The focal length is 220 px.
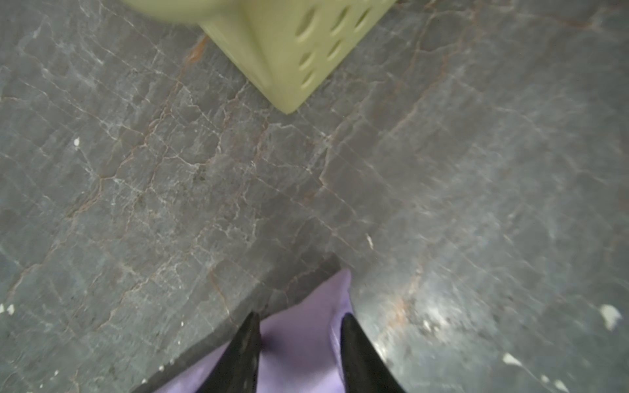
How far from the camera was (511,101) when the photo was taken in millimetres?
105

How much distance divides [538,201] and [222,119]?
16.2 cm

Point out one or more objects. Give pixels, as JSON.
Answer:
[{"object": "pale green basket", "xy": [289, 51]}]

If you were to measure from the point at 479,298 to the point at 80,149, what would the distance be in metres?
0.231

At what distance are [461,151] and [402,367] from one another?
107 millimetres

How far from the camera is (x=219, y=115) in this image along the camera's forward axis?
0.121 meters

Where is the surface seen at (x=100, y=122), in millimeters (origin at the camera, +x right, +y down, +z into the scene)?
(-117, -41, 128)

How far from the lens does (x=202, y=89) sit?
0.121 meters

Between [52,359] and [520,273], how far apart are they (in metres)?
0.269

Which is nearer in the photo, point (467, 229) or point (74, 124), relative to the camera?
point (467, 229)

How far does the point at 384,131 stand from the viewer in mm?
112

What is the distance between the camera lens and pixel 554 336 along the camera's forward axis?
106 millimetres

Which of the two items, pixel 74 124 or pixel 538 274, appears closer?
pixel 538 274

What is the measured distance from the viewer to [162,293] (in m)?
0.127

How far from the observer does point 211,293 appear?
0.124 m

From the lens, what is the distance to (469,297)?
110 millimetres

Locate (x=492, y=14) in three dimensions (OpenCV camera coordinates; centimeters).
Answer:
(9.2, -8.1, 10.5)
